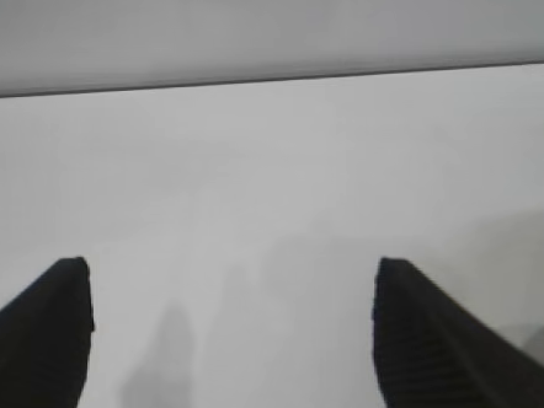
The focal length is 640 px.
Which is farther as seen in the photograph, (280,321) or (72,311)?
(280,321)

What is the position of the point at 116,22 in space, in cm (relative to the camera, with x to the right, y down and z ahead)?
(-6.9, -8.1, 27.6)

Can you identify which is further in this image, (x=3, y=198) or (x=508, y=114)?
(x=508, y=114)

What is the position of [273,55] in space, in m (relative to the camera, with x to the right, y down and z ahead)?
(0.001, -0.078, 0.330)

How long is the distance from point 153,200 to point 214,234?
0.105 feet

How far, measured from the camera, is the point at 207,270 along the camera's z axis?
0.284 m

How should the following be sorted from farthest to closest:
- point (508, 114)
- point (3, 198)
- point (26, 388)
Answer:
point (508, 114) → point (3, 198) → point (26, 388)

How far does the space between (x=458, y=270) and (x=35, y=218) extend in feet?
0.669

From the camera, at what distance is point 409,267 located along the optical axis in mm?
118

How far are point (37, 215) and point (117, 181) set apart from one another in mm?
38

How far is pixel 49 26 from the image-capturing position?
266 mm

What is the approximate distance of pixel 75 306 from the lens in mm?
109

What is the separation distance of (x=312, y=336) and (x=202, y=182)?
8.6 cm

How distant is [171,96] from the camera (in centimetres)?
30.9

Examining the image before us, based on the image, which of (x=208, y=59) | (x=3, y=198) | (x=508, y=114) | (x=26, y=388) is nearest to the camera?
(x=26, y=388)

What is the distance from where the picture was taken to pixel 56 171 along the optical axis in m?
0.277

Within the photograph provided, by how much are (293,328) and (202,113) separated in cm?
11.2

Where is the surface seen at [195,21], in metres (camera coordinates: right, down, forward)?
(-0.036, -0.085, 0.289)

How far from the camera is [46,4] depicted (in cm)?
25.6

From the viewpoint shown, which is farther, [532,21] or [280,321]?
[532,21]

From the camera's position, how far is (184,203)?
29.1cm

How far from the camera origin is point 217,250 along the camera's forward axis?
11.36 inches
